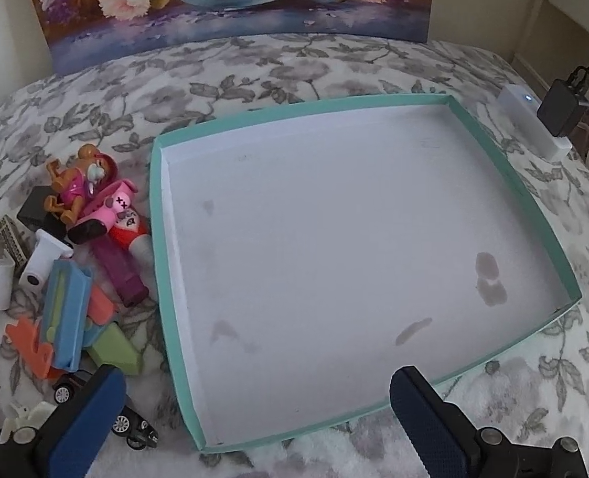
Guess how far the spot at column 387, row 76 is from the lens.
A: 13.6 inches B: 26.7 inches C: 52.7 inches D: 6.9 inches
Answer: A
Report the depth value at the black toy car near column 130, row 423.
A: 10.5 inches B: 2.7 inches C: 5.3 inches D: 20.5 inches
Answer: C
What's the depth to the teal box lid near column 172, row 323?
A: 0.9 inches B: 1.7 inches C: 6.7 inches D: 3.4 inches
Answer: C
What's the z-distance of the spot at column 284, row 430 from the camera?
A: 12.3 inches B: 6.4 inches
Answer: B
Pick the nearer of the spot at column 54, row 78 and the spot at column 470, row 239.
A: the spot at column 54, row 78 B: the spot at column 470, row 239
Answer: B
From the camera, how far is the spot at column 133, row 19?
A: 13.9 inches B: 5.4 inches C: 3.4 inches D: 8.7 inches
Answer: A
Depth ordering question: the spot at column 36, row 281 in front of the spot at column 291, row 109 relative to the camera?
A: Yes B: No
Answer: A
